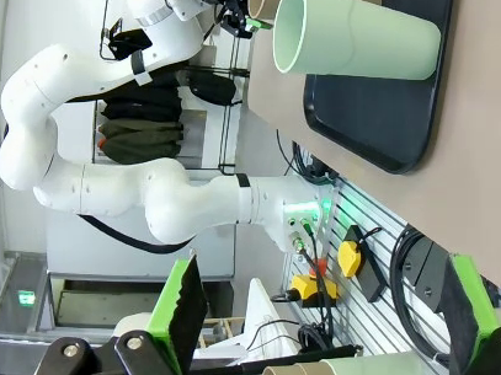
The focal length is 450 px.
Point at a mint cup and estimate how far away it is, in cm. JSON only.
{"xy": [335, 33], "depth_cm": 38.7}
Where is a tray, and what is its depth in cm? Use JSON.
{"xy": [378, 117], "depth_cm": 55.7}
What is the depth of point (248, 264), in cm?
375.8
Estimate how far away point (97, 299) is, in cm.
458.3
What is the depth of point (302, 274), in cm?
98.6
